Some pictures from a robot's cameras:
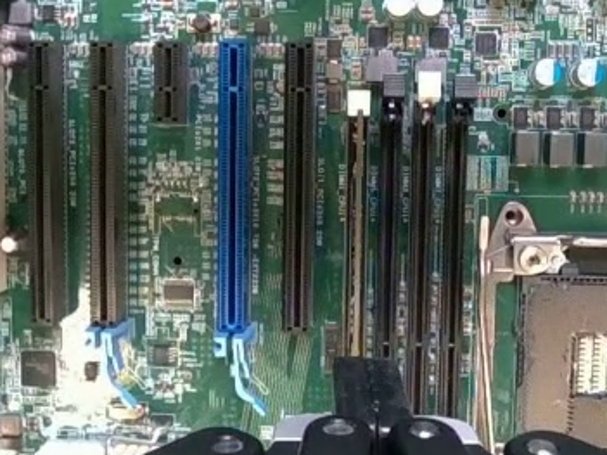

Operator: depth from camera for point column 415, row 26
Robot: The range from the camera to point column 415, row 26 is 0.206 m.
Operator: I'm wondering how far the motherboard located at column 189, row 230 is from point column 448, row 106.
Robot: The estimated distance from the motherboard located at column 189, row 230 to point column 448, row 106 is 0.090 m.
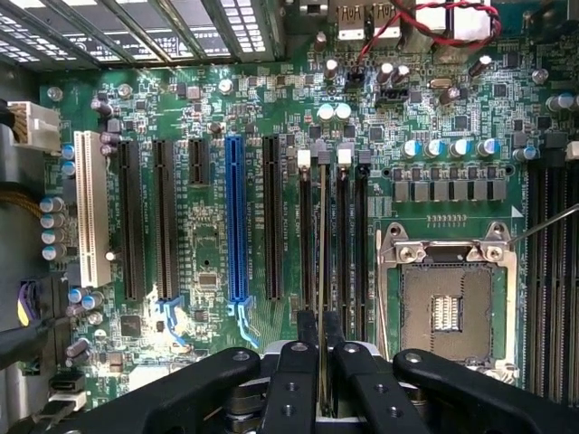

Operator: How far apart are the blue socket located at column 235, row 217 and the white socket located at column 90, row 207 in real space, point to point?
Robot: The distance separating the blue socket located at column 235, row 217 and the white socket located at column 90, row 207 is roughly 0.078 m.
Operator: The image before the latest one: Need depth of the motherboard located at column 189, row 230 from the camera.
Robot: The depth at the motherboard located at column 189, row 230 is 0.219 m.
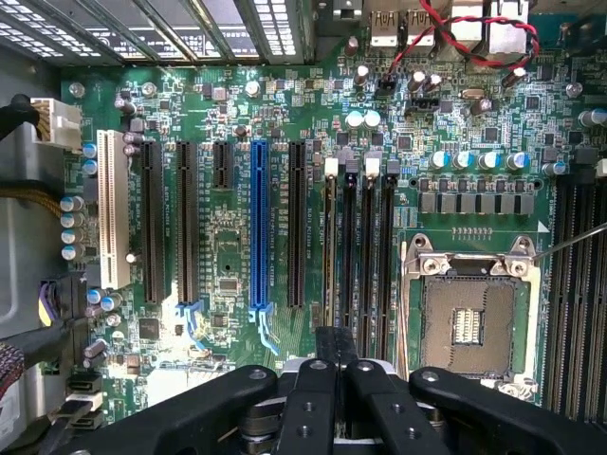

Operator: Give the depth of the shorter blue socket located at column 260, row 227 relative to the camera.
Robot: In camera coordinates, the shorter blue socket located at column 260, row 227 has a depth of 0.202 m.
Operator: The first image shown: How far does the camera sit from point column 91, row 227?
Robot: The camera's distance to point column 91, row 227 comes out to 0.217 m.
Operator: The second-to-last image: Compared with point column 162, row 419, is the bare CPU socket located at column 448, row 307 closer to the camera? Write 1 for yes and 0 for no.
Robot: 0
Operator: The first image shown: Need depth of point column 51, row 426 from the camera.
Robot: Point column 51, row 426 appears at a camera distance of 0.230 m.
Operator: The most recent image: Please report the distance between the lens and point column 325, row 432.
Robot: Along the camera's viewing axis, point column 325, row 432 is 0.076 m out.
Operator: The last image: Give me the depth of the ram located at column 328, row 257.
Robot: The ram located at column 328, row 257 sits 0.205 m from the camera.
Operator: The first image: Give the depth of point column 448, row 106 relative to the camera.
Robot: Along the camera's viewing axis, point column 448, row 106 is 0.206 m out.
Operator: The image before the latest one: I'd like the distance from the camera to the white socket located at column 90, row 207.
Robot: As far as I can tell, the white socket located at column 90, row 207 is 0.189 m from the camera.
